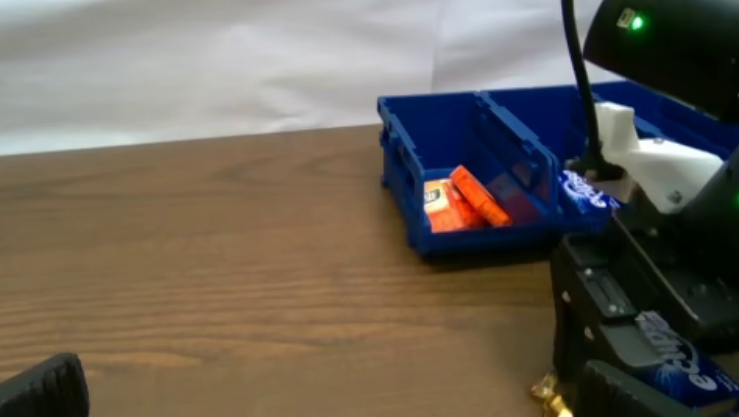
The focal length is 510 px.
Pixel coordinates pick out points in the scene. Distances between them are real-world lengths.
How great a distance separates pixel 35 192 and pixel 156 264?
0.204 meters

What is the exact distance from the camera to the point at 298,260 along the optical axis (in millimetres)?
401

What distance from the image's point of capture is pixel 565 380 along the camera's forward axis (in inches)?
11.68

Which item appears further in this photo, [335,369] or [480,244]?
[480,244]

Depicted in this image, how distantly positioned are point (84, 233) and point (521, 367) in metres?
0.370

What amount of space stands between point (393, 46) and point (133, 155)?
0.325m

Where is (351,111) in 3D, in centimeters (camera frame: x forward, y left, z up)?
(61.9, 2.3, 11.8)

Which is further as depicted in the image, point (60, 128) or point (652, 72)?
point (60, 128)

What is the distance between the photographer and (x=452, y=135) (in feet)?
1.674

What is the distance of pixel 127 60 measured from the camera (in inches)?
21.00

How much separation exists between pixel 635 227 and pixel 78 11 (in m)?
0.541

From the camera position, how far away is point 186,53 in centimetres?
54.3

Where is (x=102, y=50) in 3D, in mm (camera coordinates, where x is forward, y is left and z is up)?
(523, 292, 172)

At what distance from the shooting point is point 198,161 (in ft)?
1.798

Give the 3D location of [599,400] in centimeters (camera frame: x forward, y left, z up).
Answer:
(8.8, -3.8, -3.2)

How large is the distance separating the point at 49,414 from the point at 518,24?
61.8 cm

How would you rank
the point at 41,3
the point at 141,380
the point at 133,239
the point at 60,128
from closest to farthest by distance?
the point at 141,380 < the point at 133,239 < the point at 41,3 < the point at 60,128

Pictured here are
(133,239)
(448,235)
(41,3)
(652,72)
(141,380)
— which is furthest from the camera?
(41,3)

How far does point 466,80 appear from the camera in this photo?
62.6 cm

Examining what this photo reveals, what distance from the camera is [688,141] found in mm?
498

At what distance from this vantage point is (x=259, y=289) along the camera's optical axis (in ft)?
1.215

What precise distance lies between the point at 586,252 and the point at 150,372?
25.9 centimetres
